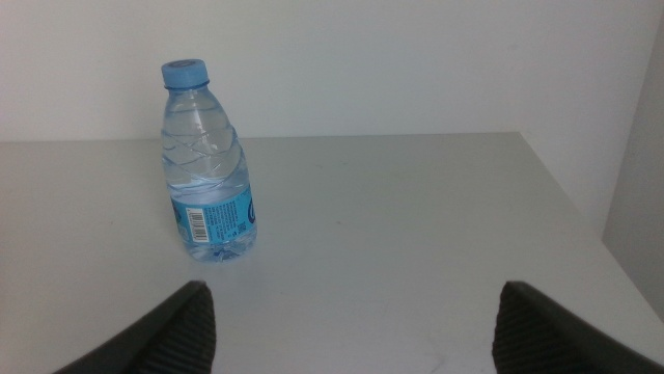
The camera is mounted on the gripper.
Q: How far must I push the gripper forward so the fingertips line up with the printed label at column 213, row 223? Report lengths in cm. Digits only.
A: 25.0
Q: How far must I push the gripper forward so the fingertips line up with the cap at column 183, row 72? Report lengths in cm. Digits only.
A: 23.9
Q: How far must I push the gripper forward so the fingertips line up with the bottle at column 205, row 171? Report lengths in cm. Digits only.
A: 24.6
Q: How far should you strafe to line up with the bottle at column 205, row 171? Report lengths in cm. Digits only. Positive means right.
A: -10.4
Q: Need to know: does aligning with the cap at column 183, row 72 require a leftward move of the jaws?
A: yes
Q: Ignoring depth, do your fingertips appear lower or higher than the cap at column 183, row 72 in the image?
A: lower
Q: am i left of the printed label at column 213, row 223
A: no
